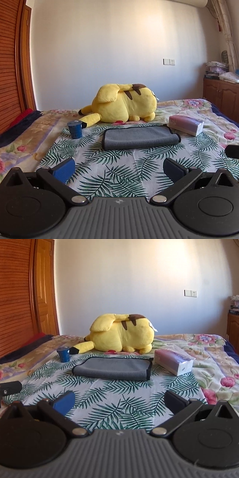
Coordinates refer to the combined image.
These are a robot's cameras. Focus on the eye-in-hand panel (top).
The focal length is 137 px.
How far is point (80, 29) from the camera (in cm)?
140.7
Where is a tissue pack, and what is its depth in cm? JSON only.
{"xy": [186, 125], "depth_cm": 56.2}
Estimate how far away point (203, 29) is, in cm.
139.1
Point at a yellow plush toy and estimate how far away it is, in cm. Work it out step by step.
Location: (126, 106)
Edge pixels: (116, 83), (119, 120)
Apparent size = √((119 − 116)² + (120 − 83)²) = 37 px
Physical size ≈ 21.8 cm
Distance = focal length × physical size / apparent size = 137 × 21.8 / 37 = 80.7 cm
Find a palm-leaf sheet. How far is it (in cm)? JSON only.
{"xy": [119, 174], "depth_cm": 35.9}
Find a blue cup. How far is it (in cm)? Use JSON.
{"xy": [75, 129], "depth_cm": 55.8}
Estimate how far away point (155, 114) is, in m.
0.882
